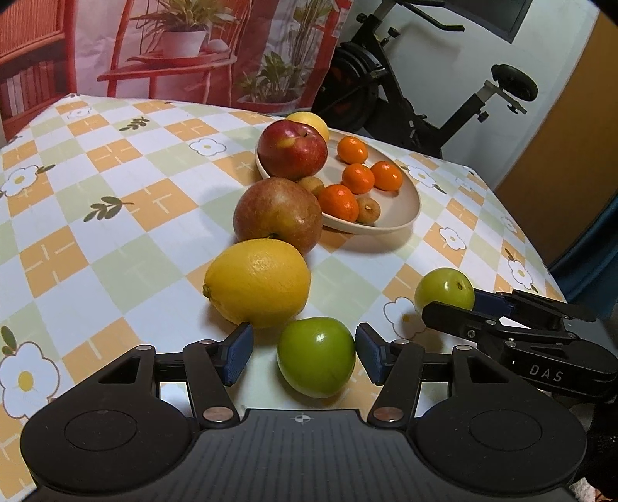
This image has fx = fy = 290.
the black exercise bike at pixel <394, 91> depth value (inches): 41.0
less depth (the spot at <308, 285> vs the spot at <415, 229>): spot at <308, 285>
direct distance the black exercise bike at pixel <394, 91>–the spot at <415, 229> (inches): 41.1
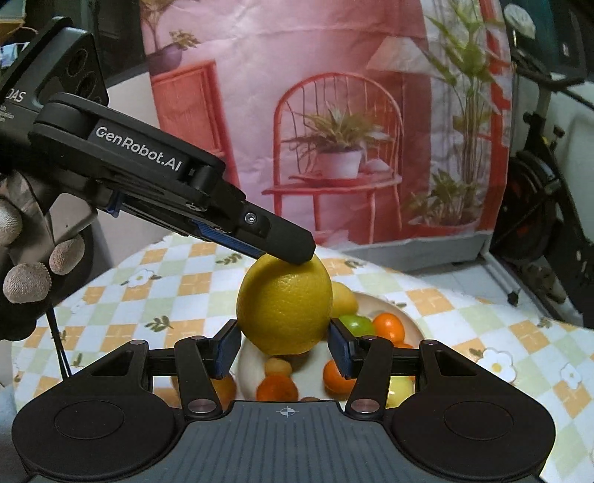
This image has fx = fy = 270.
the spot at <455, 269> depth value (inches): 42.4
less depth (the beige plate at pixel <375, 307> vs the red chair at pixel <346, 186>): beige plate
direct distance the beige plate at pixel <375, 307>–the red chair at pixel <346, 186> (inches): 24.2
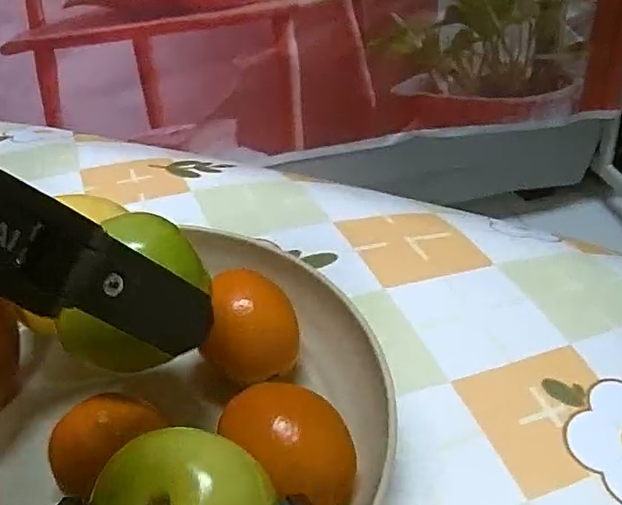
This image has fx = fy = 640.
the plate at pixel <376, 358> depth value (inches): 7.8
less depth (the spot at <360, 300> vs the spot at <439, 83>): spot at <360, 300>
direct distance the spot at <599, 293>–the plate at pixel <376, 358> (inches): 5.0
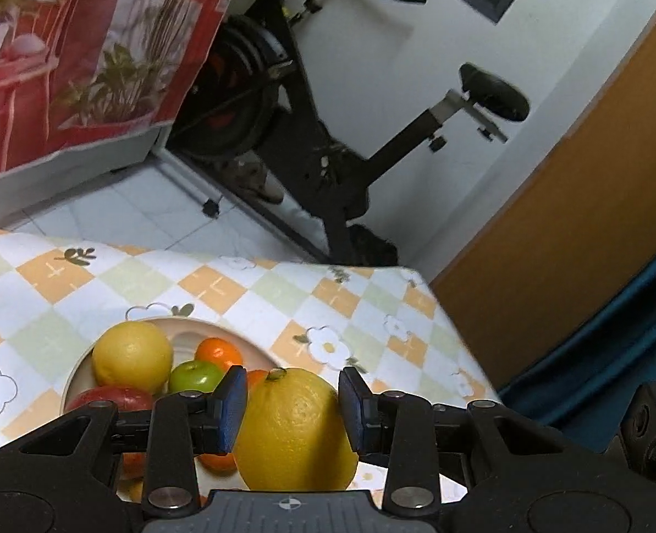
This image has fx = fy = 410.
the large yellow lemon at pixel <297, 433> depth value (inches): 5.3
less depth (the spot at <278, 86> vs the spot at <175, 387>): spot at <175, 387>
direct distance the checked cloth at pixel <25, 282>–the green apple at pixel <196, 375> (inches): 6.8
